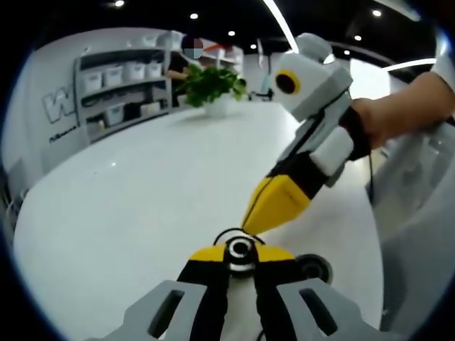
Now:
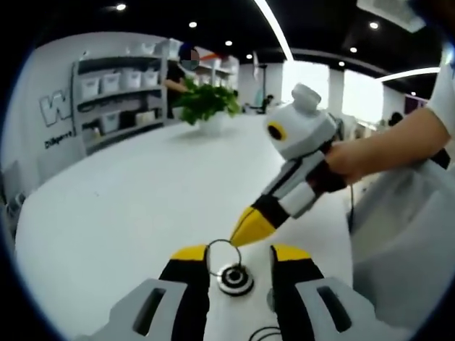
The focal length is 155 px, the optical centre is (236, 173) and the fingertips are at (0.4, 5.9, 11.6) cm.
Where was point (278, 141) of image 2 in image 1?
[290, 96]
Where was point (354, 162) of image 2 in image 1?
[379, 117]
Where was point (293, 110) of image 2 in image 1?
[304, 57]
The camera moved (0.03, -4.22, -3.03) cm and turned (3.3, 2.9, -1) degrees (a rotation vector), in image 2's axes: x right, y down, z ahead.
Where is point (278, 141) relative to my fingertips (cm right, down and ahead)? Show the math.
Match in image 1: (290, 96)
Lens distortion: too large to triangulate
Depth ~ 18.2 cm
Right of the camera ~ 5.1 cm
Down from the camera ~ -4.0 cm
From the fingertips = (right, down, depth) - fingertips = (5.1, -4.0, 18.2) - (0.4, 5.9, 11.6) = (4.7, -9.9, 6.6) cm
Between the fingers? no
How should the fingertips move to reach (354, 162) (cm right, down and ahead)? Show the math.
Match in image 1: (379, 117)
Lens distortion: too large to triangulate
Depth ~ 14.8 cm
Right of the camera ~ 14.3 cm
Down from the camera ~ -1.4 cm
From the fingertips = (right, down, depth) - fingertips = (14.3, -1.4, 14.8) - (0.4, 5.9, 11.6) = (13.9, -7.3, 3.2) cm
Between the fingers? no
